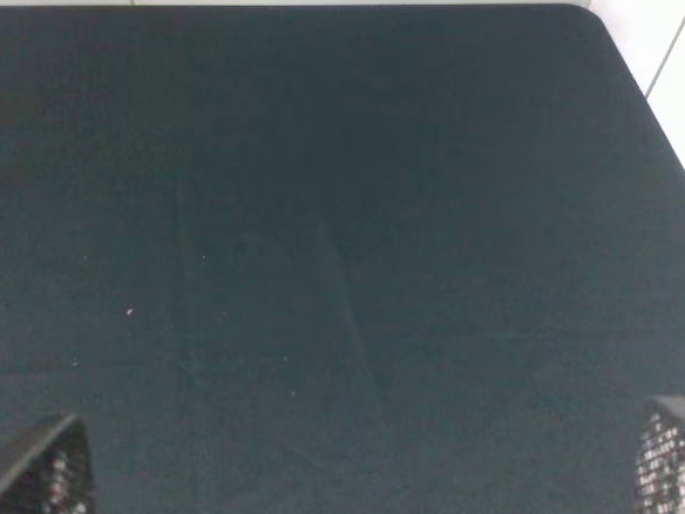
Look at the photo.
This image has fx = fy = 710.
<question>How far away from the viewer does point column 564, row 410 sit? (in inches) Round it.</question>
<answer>About 16 in.</answer>
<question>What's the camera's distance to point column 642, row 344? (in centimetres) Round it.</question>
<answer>About 44 cm from the camera.</answer>
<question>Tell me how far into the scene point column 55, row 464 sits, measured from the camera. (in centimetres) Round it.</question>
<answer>Close to 10 cm.</answer>
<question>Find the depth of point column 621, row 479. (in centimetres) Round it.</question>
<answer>Depth: 39 cm.</answer>
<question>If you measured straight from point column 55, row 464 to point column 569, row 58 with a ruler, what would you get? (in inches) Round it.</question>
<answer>Roughly 24 in in a straight line.</answer>
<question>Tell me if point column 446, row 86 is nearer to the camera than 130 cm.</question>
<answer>Yes</answer>
